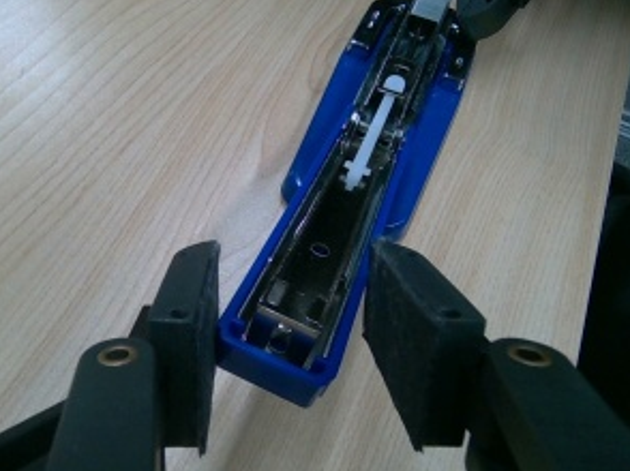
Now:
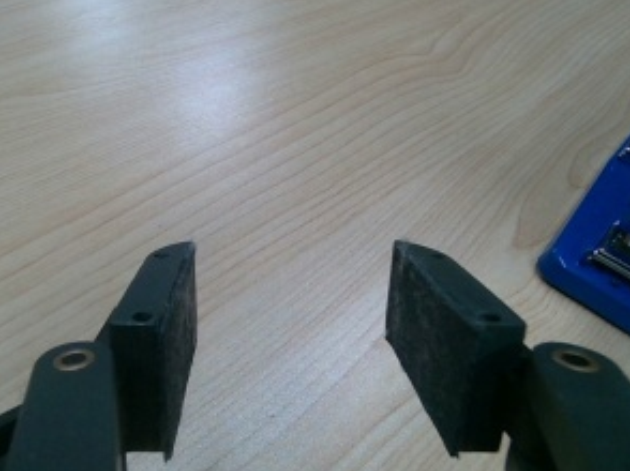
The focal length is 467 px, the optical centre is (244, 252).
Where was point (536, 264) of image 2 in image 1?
[280, 192]
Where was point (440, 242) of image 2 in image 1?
[183, 195]
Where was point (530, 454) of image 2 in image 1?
on the gripper
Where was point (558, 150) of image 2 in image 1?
[297, 54]
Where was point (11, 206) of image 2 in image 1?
out of view
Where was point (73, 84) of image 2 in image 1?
out of view
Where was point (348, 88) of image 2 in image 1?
[64, 28]
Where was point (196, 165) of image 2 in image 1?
out of view
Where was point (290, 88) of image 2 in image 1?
out of view
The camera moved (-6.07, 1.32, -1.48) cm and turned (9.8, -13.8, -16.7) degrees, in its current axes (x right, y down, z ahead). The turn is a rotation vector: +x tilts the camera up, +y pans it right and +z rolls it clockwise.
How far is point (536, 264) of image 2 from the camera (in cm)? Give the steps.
In image 1: (280, 192)
Lens distortion: small
Without the rotation = (280, 192) rotated by (-9.8, 13.8, 16.7) degrees = (401, 301)
Shift in x = 401 − 536 = -135 px
Pixels from centre = 401 − 244 = 157 px
Depth = (focal length × move right − pixels from centre × move ahead) / shift = (467 × (-6.07) − 157 × (-1.48)) / (-135) = (-2834.69 − (-232.36)) / (-135) = -2602.33 / (-135) = 19.3 cm
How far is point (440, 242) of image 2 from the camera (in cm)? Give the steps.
In image 1: (183, 195)
Lens distortion: small
Without the rotation = (183, 195) rotated by (-9.8, 13.8, 16.7) degrees = (302, 276)
Shift in x = 302 − 440 = -138 px
Pixels from centre = 302 − 244 = 58 px
Depth = (focal length × move right − pixels from centre × move ahead) / shift = (467 × (-6.07) − 58 × (-1.48)) / (-138) = (-2834.69 − (-85.84)) / (-138) = -2748.85 / (-138) = 19.9 cm
